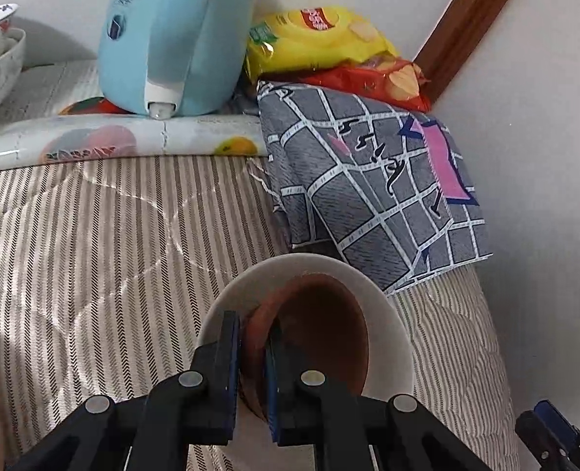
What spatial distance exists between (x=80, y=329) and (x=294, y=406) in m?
0.14

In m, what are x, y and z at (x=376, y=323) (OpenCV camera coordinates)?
(0.052, 0.050, 0.166)

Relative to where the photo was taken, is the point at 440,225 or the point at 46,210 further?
the point at 440,225

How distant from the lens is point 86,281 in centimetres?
15.3

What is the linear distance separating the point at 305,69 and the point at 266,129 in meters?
0.12

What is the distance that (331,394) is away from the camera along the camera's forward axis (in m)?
0.07

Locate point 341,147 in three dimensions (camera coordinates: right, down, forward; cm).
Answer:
(4.2, -6.9, 22.9)

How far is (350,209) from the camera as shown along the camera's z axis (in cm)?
19.3

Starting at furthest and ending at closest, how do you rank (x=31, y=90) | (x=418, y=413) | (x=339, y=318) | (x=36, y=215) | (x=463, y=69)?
1. (x=463, y=69)
2. (x=31, y=90)
3. (x=36, y=215)
4. (x=339, y=318)
5. (x=418, y=413)

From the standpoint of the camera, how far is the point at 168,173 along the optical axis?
21.8 cm

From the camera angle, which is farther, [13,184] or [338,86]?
[338,86]

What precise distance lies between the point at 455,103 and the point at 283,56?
0.35 m

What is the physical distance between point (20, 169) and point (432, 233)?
1.208 feet

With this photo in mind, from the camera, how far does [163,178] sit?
0.702 ft

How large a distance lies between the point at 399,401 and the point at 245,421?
0.07m

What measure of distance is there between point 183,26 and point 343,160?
0.459ft

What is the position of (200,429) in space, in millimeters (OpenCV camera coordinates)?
(-20, 46, 58)

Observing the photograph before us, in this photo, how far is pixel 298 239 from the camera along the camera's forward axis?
220 millimetres

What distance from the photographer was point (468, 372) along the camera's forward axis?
0.811ft

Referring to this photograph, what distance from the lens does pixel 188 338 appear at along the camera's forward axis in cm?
16.5

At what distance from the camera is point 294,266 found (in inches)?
6.04

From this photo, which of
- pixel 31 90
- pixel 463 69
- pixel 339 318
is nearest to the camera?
pixel 339 318
